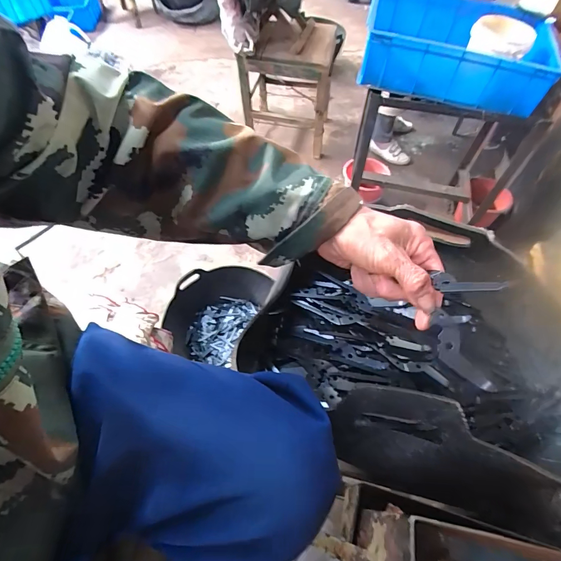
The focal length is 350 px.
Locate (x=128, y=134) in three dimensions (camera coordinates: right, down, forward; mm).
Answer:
(-120, -115, 289)

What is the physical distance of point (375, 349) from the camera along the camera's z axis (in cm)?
45.8

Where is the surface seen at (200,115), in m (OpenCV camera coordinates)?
(-0.069, -0.143, 0.312)

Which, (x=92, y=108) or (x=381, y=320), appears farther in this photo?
(x=381, y=320)

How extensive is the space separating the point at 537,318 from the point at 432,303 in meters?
0.29

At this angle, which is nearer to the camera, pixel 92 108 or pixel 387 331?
pixel 92 108

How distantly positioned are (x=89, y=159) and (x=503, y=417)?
0.53 m

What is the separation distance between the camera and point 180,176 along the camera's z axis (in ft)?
1.04

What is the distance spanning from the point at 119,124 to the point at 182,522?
0.31 m

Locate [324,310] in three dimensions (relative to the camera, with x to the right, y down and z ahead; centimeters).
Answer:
(6.5, 4.5, 50.9)

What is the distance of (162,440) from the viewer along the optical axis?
247mm

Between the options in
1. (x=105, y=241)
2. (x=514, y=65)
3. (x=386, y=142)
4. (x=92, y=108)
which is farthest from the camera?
(x=386, y=142)

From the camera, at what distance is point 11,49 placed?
218 mm

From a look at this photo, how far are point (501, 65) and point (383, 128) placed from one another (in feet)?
3.07

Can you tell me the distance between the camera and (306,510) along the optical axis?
23.8 centimetres

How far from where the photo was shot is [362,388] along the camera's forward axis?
33.0cm

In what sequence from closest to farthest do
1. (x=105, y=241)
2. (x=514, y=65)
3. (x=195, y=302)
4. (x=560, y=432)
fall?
(x=560, y=432) < (x=514, y=65) < (x=195, y=302) < (x=105, y=241)

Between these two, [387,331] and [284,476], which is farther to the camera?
[387,331]

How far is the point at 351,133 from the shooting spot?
206.5 centimetres

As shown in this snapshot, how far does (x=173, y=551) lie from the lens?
9.96 inches

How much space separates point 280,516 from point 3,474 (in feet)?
0.61

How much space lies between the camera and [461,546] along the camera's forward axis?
375mm

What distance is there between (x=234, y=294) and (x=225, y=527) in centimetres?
107.7
